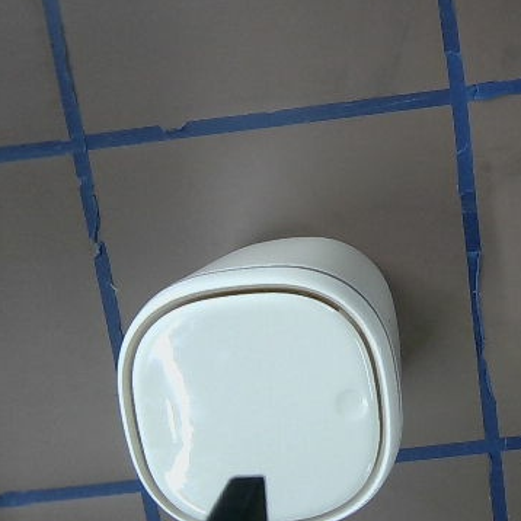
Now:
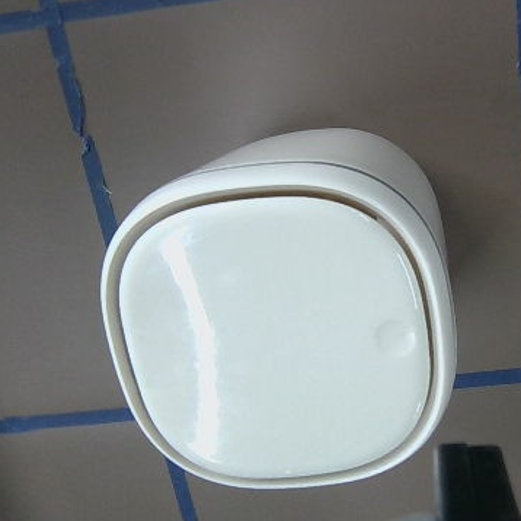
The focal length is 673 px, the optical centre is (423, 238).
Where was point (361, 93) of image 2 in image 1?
[331, 208]
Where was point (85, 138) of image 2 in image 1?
[98, 244]
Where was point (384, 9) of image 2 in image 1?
[350, 142]
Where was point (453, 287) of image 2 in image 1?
[407, 369]
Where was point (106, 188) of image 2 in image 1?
[113, 285]
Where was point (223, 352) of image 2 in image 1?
[214, 418]
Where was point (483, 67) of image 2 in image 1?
[430, 188]
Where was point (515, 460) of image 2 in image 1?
out of view
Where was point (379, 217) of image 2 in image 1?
[340, 309]
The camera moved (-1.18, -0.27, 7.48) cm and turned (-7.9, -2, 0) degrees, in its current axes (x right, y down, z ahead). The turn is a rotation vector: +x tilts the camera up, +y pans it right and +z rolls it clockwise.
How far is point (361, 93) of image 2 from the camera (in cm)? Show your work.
In image 1: (331, 208)
Lens distortion: small
Corrected for the turn = (331, 208) rotated by (7.9, 2, 0) degrees = (354, 114)
Shift in y = 114 - 93 = 21 px
Pixels from centre = 114 - 238 = -124 px
Depth = (focal length * move down - pixels from centre * move ahead) / shift = (673 * (-0.27) - (-124) * 7.48) / 21 = (-181.71 - (-927.52)) / 21 = 745.81 / 21 = 35.5 cm
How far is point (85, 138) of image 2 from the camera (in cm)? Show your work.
In image 1: (98, 244)
Lens distortion: small
Corrected for the turn = (98, 244) rotated by (7.9, 2, 0) degrees = (124, 151)
Shift in x = 124 - 85 = 39 px
Pixels from centre = 124 - 423 = -299 px
Depth = (focal length * move right - pixels from centre * move ahead) / shift = (673 * (-1.18) - (-299) * 7.48) / 39 = (-794.14 - (-2236.52)) / 39 = 1442.38 / 39 = 37.0 cm
